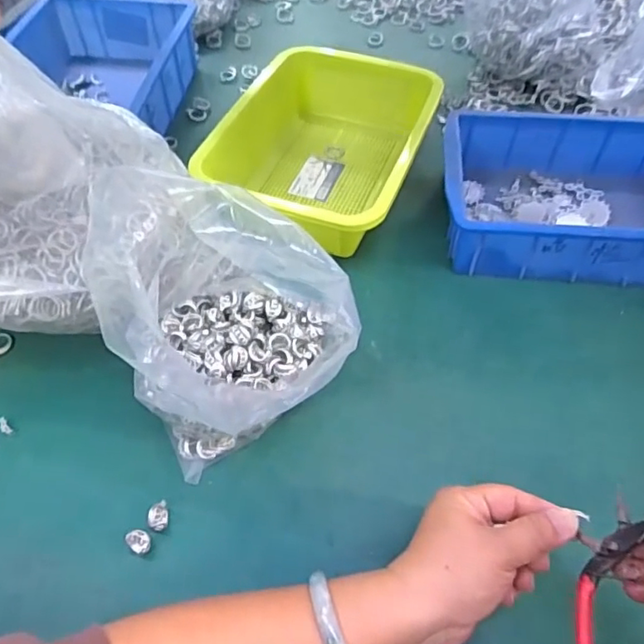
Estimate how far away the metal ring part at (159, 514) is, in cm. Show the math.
Endpoints: (161, 500), (161, 532)
Real size ≈ 2.3 cm
Size in pixels = 532 − 500 = 32 px
Focal length ≈ 560 px
Distance from the camera = focal length × real size / size in pixels = 560 × 2.3 / 32 = 40.2 cm
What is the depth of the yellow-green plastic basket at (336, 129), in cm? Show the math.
Endpoints: (428, 69), (325, 250)
Real size ≈ 22.3 cm
Size in pixels = √((428 − 325)² + (250 − 69)²) = 208 px
Distance from the camera = focal length × real size / size in pixels = 560 × 22.3 / 208 = 60.0 cm
